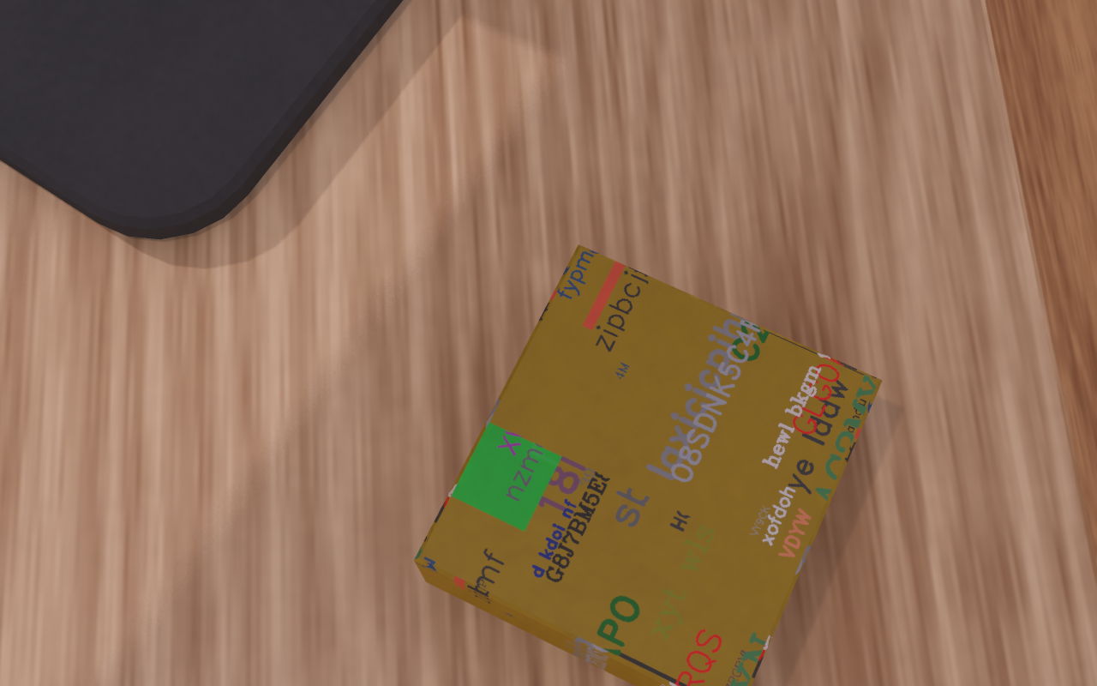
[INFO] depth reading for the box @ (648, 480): 28.2 centimeters
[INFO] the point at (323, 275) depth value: 32.8 centimeters
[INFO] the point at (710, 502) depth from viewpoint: 28.0 centimeters
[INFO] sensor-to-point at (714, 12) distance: 35.1 centimeters
